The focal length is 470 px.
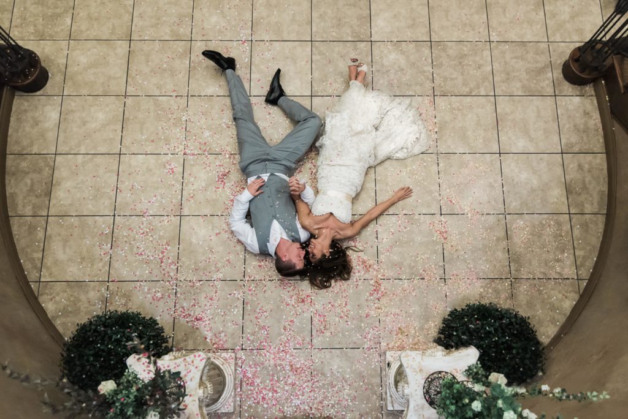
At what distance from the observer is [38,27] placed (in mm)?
3598

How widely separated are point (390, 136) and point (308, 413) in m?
1.96

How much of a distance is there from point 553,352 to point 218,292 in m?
2.25

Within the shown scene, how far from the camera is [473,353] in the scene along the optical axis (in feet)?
8.89

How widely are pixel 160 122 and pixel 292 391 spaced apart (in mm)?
2109

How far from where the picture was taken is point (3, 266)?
304 cm

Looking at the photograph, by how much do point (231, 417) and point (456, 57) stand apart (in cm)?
304

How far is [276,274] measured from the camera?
3.26 metres

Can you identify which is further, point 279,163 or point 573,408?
point 279,163

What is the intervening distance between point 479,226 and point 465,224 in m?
0.10

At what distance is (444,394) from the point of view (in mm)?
2369

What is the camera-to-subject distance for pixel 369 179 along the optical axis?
3.38m

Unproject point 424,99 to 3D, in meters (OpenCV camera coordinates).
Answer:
(0.82, -0.82, 3.51)

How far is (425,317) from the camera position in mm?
3213

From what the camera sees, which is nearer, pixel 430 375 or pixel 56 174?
pixel 430 375

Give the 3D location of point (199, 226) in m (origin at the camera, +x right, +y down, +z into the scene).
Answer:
(-0.81, 0.12, 3.31)

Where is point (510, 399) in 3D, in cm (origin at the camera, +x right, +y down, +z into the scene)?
(88, 85, 212)

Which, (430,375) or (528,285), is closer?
(430,375)

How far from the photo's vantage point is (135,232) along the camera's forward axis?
3.30 m

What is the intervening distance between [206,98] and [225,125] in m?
0.26

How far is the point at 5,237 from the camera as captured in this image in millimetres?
3141
